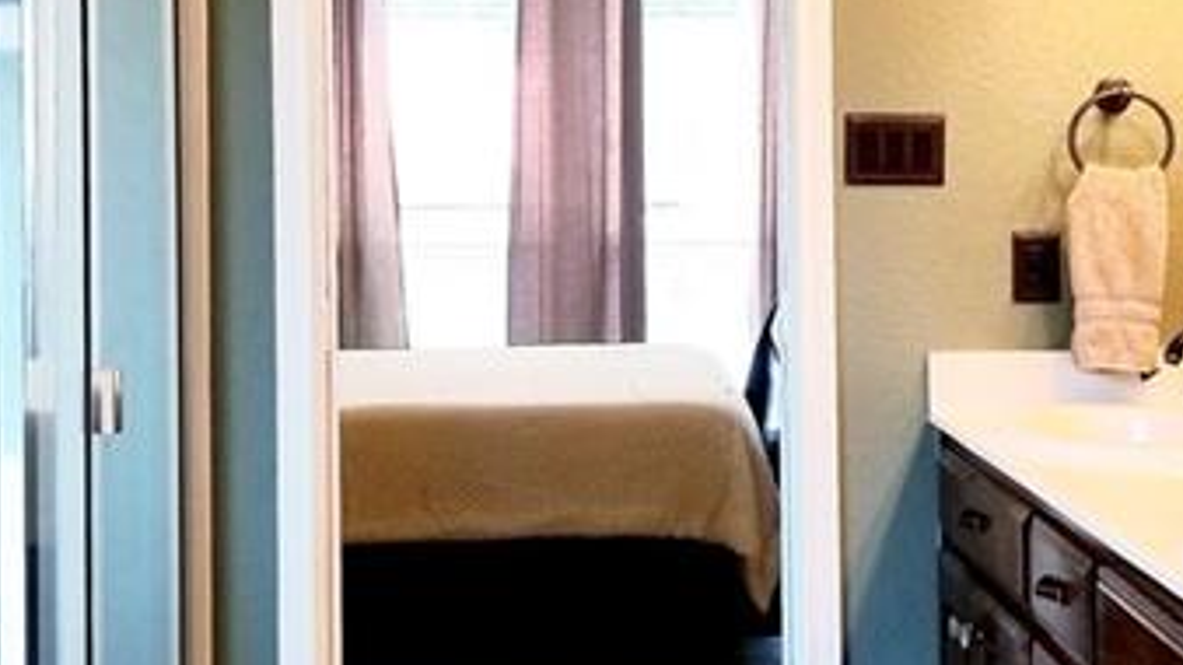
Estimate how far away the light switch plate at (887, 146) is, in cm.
341.1
